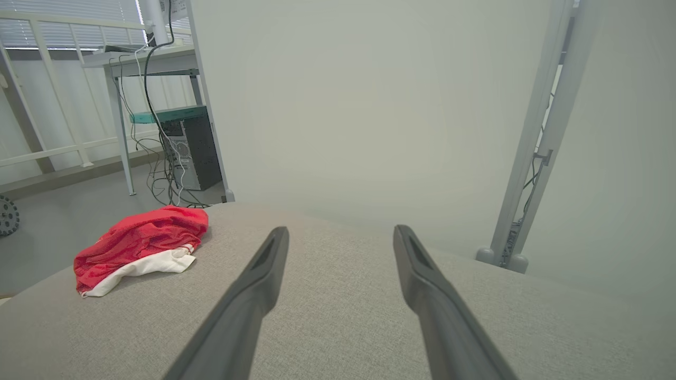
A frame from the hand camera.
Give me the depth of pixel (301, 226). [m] 0.529 m
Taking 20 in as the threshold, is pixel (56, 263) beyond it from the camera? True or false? true
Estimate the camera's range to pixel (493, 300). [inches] 13.0 in
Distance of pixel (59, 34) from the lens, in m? 1.765 m
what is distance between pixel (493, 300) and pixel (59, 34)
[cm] 300.4 cm
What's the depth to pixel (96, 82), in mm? 2034 mm
